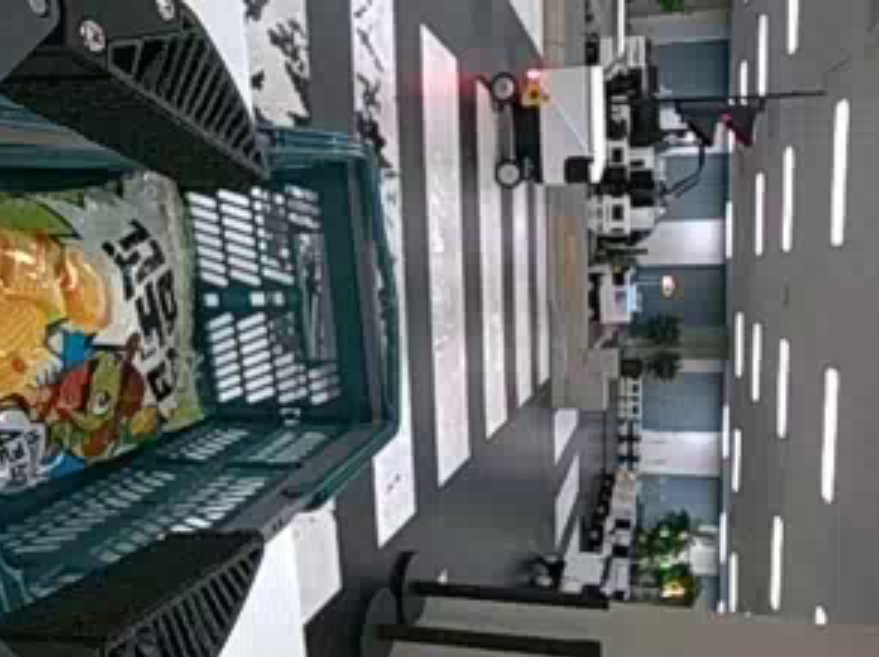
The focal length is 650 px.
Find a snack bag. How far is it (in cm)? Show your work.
Position in the image: (76, 358)
Edge pixels: (67, 194), (83, 467)
Span in pixels = sqrt((83 - 67)**2 + (467 - 194)**2) = 273 px
Physical span ~ 14.5 cm
Distance = focal length * physical span / span in pixels = 650 * 14.5 / 273 = 34.5 cm
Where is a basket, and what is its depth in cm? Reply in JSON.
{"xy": [295, 265], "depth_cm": 44.8}
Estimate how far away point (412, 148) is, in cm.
291.0
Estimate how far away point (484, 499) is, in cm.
418.3
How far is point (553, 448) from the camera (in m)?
6.856
